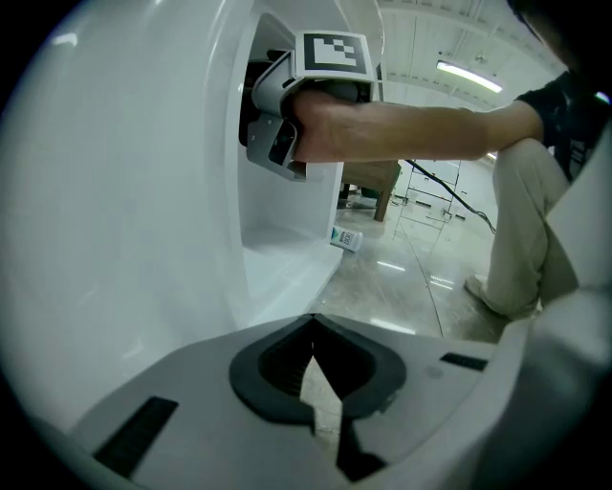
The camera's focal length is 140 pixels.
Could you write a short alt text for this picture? A fisheye view past a gripper shows a person reaching an arm into a handheld device with a square black-and-white marker beside a glossy white surface.
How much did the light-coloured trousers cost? There's no way to tell the price of the trousers from this photo.
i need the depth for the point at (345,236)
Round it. 44 cm
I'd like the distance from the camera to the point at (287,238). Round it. 31 cm
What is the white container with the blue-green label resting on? The shiny floor
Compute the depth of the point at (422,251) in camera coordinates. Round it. 52 cm
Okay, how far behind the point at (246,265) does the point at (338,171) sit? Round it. 8 cm
